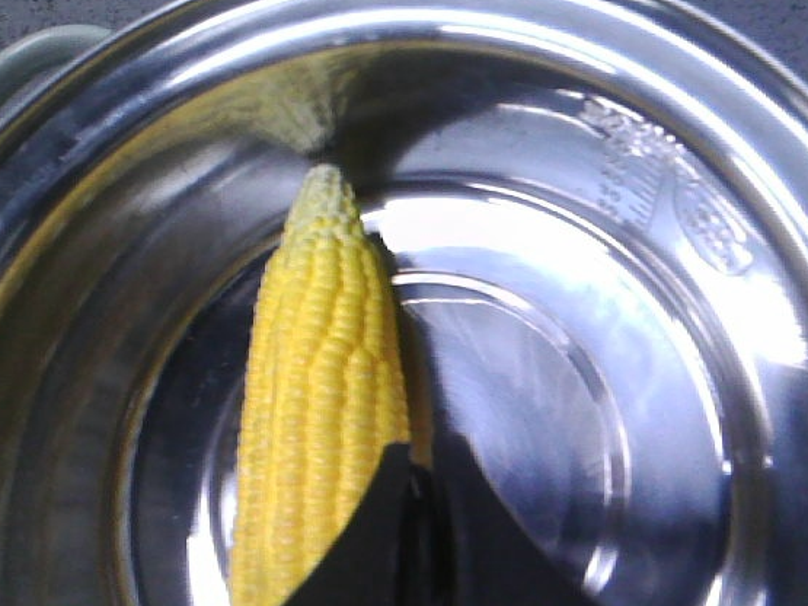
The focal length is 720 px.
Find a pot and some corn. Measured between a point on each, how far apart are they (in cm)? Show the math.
Pot: pixel (625, 217), depth ≈ 20.0 cm
Corn: pixel (323, 410), depth ≈ 18.3 cm
Gap across the image ≈ 9.6 cm
Depth gap = 20.0 - 18.3 = 1.7 cm
Straight-line distance = sqrt(gap across the image^2 + depth gap^2) = sqrt(9.6^2 + 1.7^2) = 9.7 cm
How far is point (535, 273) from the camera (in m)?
0.222
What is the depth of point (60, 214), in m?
0.184
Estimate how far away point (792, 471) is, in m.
0.162
